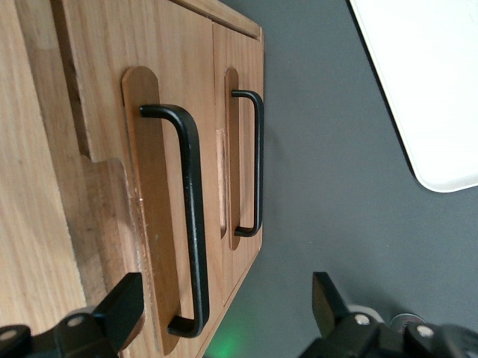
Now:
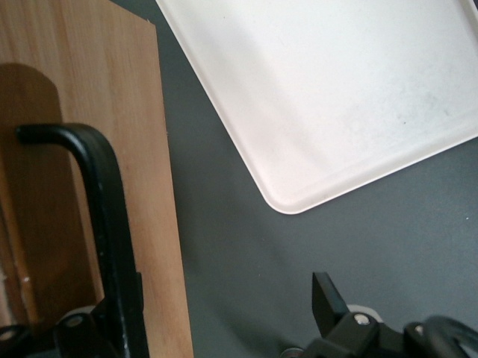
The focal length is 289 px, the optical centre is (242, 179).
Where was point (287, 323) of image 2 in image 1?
[406, 291]
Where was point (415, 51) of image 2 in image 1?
out of view
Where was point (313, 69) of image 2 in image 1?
out of view
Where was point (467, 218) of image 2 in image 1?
out of view
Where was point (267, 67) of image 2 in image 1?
[448, 44]
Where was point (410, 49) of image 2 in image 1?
out of view
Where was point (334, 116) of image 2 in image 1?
out of view
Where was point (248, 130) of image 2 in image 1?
[410, 108]
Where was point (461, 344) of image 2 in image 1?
on the gripper
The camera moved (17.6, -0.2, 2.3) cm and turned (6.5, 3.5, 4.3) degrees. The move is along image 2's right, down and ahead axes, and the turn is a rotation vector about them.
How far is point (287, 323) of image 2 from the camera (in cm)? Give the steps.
In image 1: (406, 291)
Lens distortion: small
Without the rotation = (406, 291) rotated by (-6.5, -3.5, -4.3) degrees = (400, 314)
Shift in x = 400 - 287 = 113 px
Pixels from centre = 400 - 242 = 158 px
Depth = (focal length * move right - pixels from centre * move ahead) / shift = (289 * 17.6 - 158 * 2.3) / 113 = (5086.4 - 363.4) / 113 = 4723 / 113 = 41.8 cm
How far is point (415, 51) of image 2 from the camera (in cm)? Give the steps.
In image 1: out of view, so can't triangulate
Estimated depth ≈ 29.2 cm
